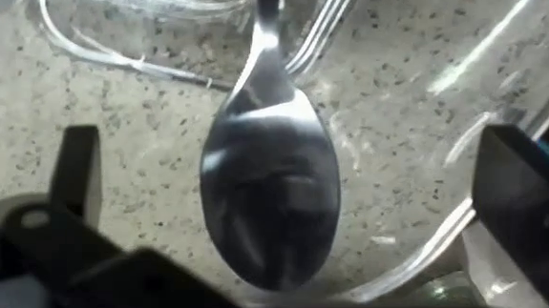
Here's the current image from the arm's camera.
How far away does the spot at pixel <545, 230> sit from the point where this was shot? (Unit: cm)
Roughly 14.6 centimetres from the viewpoint.
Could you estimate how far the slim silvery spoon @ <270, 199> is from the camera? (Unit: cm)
About 21.0 centimetres.
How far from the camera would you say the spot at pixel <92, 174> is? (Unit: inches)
5.2 inches or so.
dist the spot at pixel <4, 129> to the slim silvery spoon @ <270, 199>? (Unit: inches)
Close to 4.0 inches.
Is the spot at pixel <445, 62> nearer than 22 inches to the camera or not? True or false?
true
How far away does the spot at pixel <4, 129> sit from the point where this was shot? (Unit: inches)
It's about 9.4 inches away.
